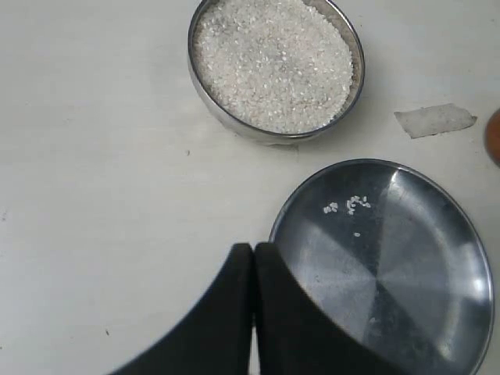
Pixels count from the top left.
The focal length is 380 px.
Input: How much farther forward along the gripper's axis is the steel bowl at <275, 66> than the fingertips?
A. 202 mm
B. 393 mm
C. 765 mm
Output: A
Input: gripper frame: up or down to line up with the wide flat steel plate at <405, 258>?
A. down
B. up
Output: A
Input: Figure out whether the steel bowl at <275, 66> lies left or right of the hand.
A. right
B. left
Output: A
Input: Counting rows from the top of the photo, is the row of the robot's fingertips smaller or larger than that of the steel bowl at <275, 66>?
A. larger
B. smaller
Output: A
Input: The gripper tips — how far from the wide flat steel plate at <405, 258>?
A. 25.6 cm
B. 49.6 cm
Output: A
